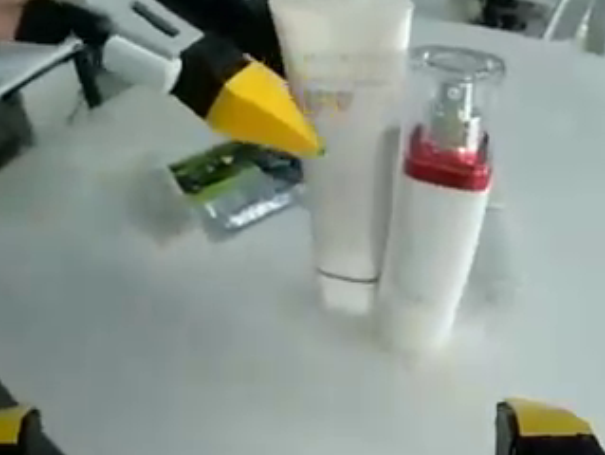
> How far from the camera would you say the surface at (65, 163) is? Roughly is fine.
Estimated at 48 centimeters.
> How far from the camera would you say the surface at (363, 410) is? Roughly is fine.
Estimated at 20 centimeters.
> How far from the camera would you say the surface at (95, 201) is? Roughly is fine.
Estimated at 39 centimeters.
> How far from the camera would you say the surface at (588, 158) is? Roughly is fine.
Estimated at 38 centimeters.
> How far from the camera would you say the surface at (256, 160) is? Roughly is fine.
Estimated at 41 centimeters.
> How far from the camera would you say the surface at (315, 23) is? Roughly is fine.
Estimated at 15 centimeters.
